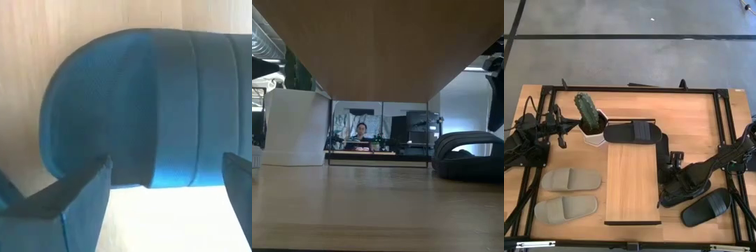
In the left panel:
the matte black slide at pixel 165,105 approach depth from the jaw tips - 0.012 meters.
gripper line-up move for the matte black slide at pixel 165,105 - Left: 0.003 meters; up: 0.026 meters.
